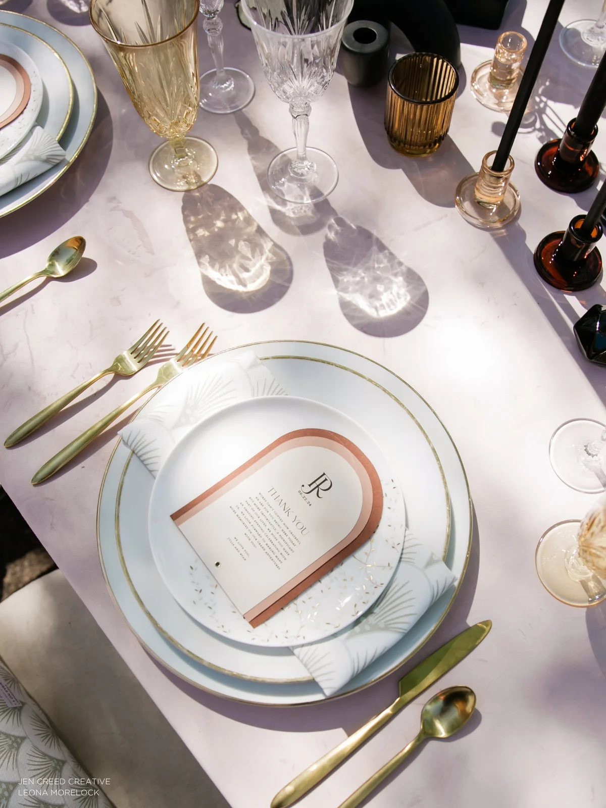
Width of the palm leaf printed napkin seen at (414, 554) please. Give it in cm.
12.4 centimeters.
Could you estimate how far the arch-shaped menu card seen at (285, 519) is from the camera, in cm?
73.8 centimeters.
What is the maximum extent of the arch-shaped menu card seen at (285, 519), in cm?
15.0 centimeters.
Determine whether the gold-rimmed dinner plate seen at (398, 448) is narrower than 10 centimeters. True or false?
False.
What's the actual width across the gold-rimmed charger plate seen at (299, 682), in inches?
11.2 inches.
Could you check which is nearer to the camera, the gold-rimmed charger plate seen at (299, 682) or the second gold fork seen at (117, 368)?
The gold-rimmed charger plate.
